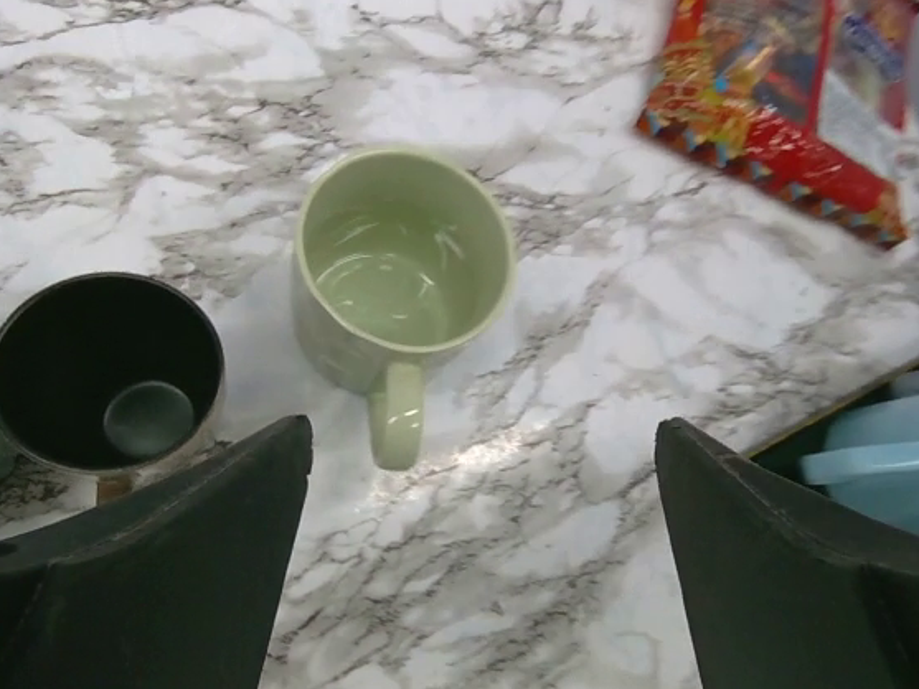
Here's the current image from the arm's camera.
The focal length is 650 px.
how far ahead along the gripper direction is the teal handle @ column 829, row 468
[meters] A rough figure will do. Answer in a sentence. Ignoring sideways offset, the teal handle @ column 829, row 468 is ahead of the fingertips along the tool axis by 0.10 m.
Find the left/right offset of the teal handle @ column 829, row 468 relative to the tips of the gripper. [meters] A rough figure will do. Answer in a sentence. The lateral offset of the teal handle @ column 829, row 468 from the gripper fingertips is 0.18 m to the right.
